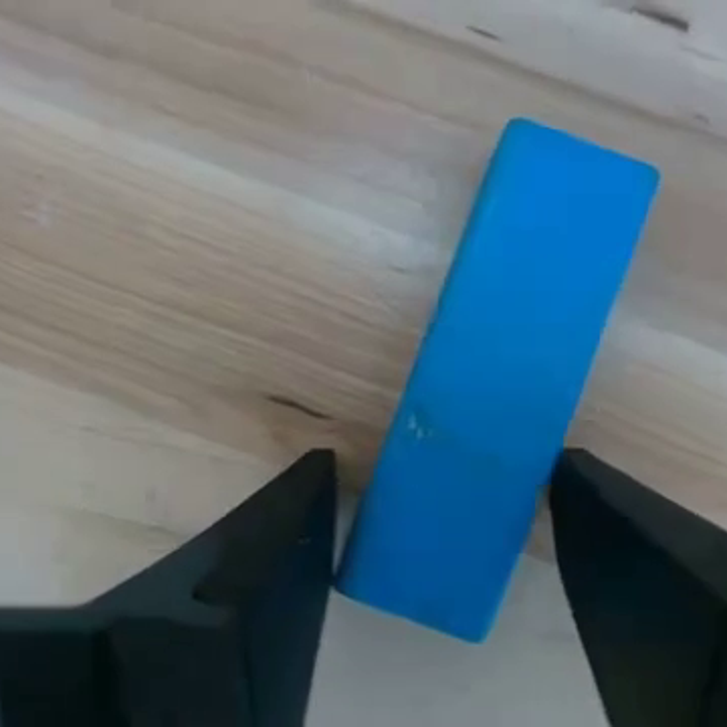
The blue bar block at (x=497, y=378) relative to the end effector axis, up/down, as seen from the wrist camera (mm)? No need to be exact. up by 22
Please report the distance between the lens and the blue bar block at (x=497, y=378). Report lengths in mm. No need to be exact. 92
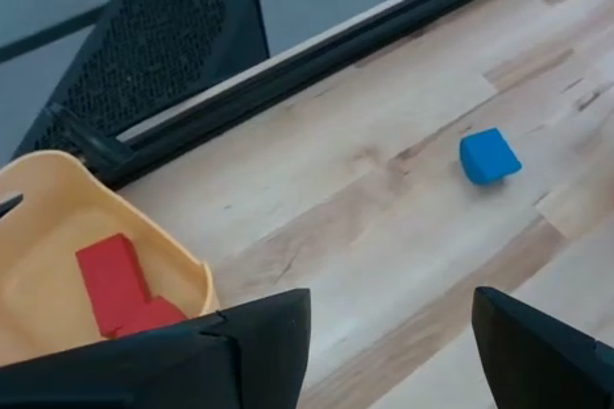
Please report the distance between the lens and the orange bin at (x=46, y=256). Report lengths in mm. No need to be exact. 284
